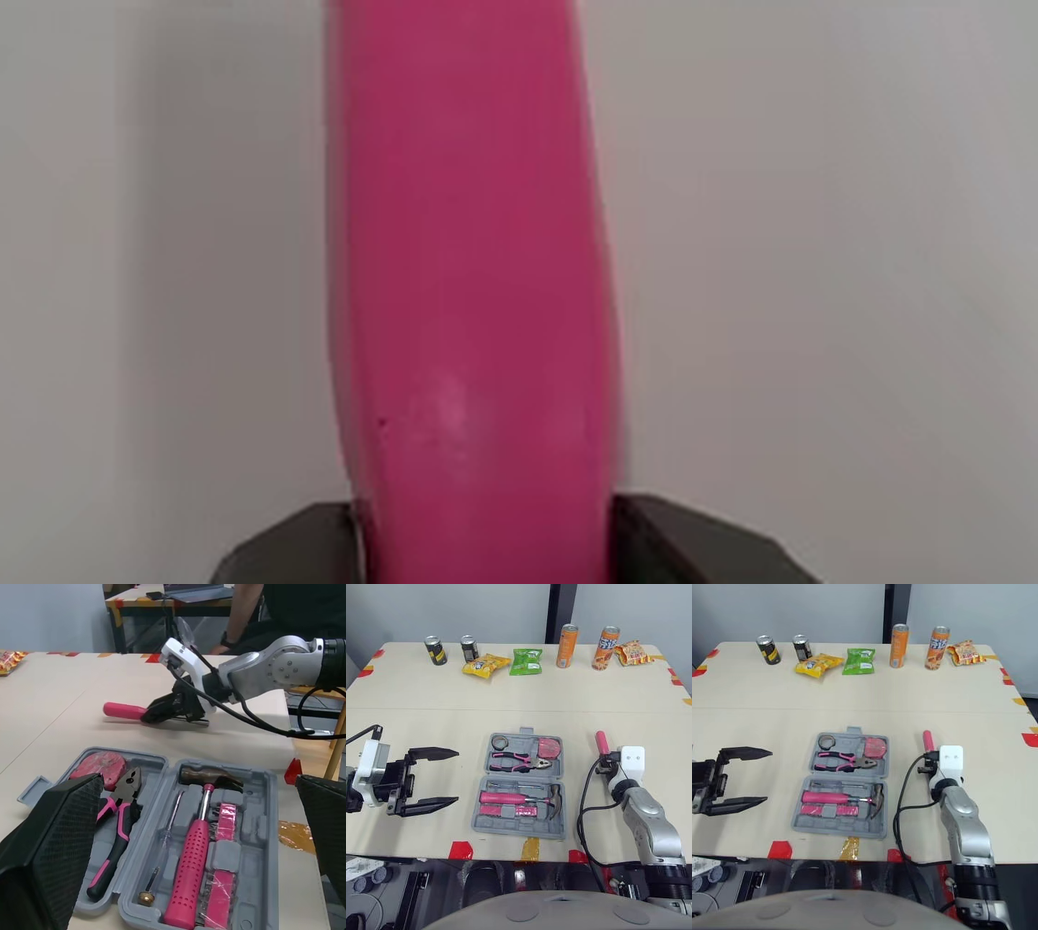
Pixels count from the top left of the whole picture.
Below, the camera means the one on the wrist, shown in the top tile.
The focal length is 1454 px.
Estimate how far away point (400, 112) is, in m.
0.103
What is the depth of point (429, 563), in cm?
8.8
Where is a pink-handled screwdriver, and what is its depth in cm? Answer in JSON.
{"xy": [466, 422], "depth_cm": 9.2}
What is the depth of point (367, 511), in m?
0.093
